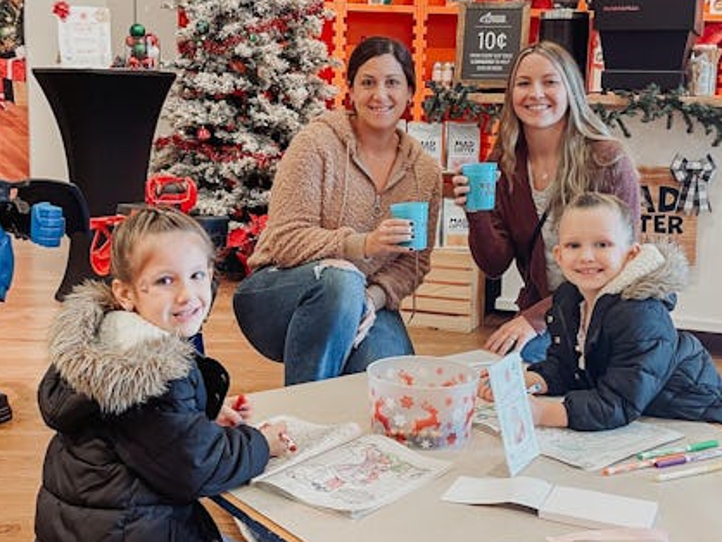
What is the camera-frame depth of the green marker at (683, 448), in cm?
169.5
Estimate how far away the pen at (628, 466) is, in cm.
160.4
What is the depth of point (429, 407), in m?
1.68
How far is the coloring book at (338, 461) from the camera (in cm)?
154.9
